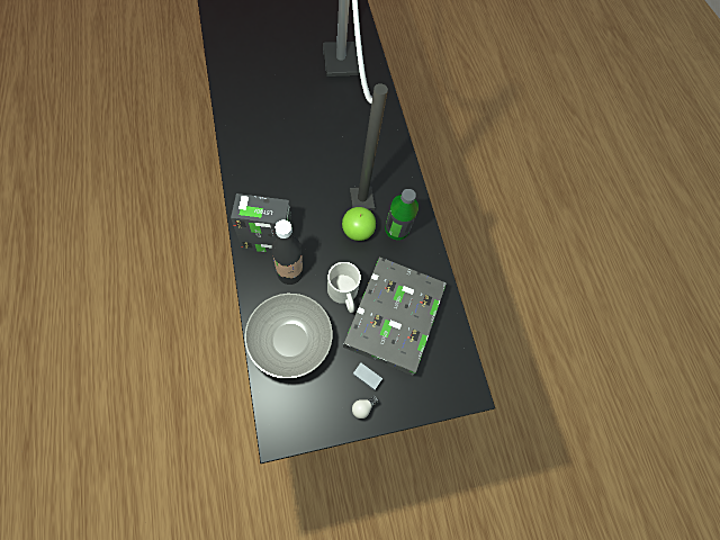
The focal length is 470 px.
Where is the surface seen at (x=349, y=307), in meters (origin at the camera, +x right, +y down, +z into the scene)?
(-0.024, 0.084, 1.042)

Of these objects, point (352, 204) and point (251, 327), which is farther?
point (352, 204)

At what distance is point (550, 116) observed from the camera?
225.1 centimetres

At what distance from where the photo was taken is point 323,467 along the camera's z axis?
5.219 feet

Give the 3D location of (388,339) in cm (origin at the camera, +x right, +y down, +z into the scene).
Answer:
(6.2, 14.9, 101.1)

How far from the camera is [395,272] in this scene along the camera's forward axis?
1.071m

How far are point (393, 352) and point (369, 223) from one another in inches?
11.78

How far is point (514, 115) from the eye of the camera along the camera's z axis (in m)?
2.235

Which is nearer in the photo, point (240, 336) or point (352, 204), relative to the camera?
point (352, 204)

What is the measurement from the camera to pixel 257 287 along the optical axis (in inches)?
42.16

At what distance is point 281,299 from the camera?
102.4 centimetres

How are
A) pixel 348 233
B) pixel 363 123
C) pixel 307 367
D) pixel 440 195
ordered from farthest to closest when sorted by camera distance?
pixel 440 195 → pixel 363 123 → pixel 348 233 → pixel 307 367

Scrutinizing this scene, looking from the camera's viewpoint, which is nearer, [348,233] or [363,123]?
[348,233]

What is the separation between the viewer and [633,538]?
158.8 centimetres

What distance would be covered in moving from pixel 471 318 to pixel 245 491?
101.7 cm

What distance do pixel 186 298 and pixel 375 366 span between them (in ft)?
3.343

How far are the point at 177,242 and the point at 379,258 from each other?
1.090 m

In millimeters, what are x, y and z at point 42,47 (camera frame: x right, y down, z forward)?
(-1459, -1020, 2153)

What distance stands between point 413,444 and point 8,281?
5.241ft

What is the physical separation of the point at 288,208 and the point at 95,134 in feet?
4.859

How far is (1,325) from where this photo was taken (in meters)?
1.677

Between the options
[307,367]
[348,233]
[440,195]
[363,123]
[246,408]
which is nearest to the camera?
[307,367]

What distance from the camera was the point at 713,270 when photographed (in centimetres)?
200.6
